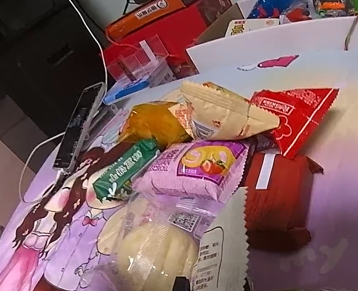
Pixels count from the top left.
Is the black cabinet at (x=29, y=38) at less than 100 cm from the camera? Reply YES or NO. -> YES.
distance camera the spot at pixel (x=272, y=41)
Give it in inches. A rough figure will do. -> ~14 in.
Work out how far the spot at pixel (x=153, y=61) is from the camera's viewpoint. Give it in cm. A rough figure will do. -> ~60 cm.
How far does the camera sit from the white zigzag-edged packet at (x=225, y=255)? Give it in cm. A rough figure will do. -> ~9 cm.
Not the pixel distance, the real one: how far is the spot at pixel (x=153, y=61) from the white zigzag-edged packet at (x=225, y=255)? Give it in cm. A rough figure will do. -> ~57 cm.
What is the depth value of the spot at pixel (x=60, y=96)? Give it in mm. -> ~617 mm.
